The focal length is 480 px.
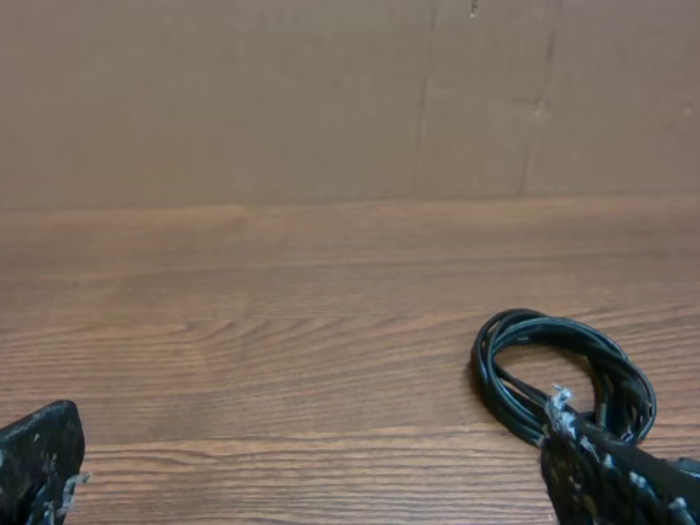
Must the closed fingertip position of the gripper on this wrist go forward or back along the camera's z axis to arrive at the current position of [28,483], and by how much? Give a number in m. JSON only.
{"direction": "back", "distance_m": 0.020}

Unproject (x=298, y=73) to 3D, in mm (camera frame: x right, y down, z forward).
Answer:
(-60, -216, 539)

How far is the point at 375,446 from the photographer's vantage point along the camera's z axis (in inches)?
11.48

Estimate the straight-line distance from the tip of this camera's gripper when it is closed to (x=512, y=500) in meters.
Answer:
0.218

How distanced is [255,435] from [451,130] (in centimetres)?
44.5

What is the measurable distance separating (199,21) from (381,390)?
42.9 cm

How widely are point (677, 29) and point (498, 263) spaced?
36.2cm

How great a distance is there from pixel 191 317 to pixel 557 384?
0.952ft

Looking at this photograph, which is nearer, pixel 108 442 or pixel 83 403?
pixel 108 442

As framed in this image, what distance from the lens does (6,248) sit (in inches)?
19.30

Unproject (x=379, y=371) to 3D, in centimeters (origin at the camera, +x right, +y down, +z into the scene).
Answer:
(2.1, 8.0, 34.9)

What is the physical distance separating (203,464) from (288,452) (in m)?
0.050

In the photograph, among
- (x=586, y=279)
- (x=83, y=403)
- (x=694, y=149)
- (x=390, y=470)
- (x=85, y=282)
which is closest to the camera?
(x=390, y=470)

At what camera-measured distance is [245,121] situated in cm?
55.9

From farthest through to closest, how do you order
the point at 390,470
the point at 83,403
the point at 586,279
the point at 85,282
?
the point at 586,279 → the point at 85,282 → the point at 83,403 → the point at 390,470

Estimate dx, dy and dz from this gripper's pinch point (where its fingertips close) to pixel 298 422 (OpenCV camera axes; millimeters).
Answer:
(-27, 70, 211)

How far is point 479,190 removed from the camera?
2.098 feet

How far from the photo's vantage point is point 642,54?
1.897 feet

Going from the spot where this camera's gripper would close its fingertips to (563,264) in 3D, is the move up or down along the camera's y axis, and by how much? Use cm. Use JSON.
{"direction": "up", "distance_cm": 3.2}

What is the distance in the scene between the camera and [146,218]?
562 mm

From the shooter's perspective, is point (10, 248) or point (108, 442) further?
point (10, 248)

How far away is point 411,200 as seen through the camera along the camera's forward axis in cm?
62.5

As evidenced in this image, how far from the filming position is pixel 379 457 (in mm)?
286

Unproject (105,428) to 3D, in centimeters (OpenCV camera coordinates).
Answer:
(-15.8, 10.7, 29.4)

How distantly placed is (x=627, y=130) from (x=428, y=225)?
11.71 inches

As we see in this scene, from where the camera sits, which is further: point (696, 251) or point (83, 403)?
point (696, 251)

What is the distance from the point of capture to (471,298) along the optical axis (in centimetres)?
43.4
